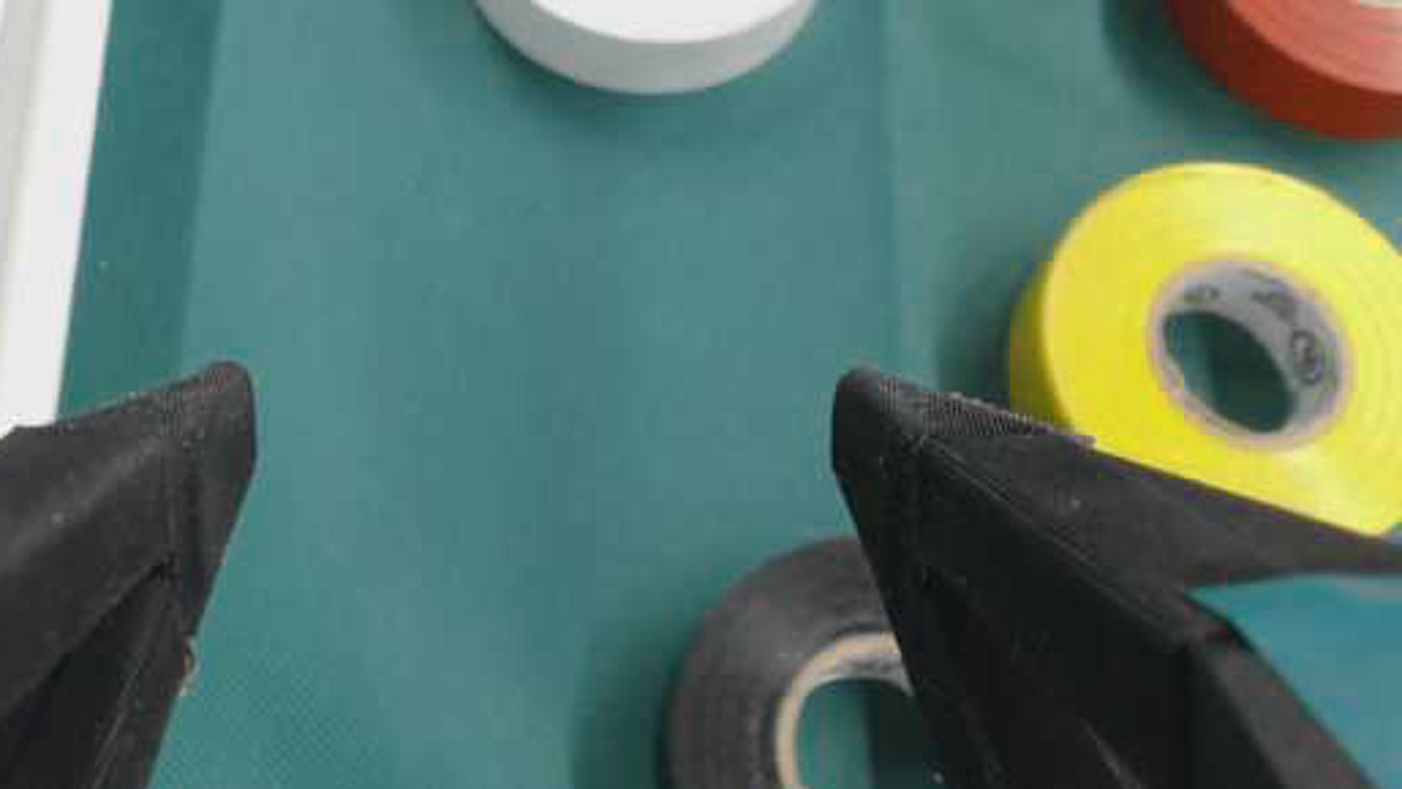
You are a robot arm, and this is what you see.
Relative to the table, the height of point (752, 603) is 1.7 centimeters.
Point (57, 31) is 4.1 centimeters above the table.
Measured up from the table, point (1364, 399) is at 1.9 centimeters.
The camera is 28.4 centimeters above the table.
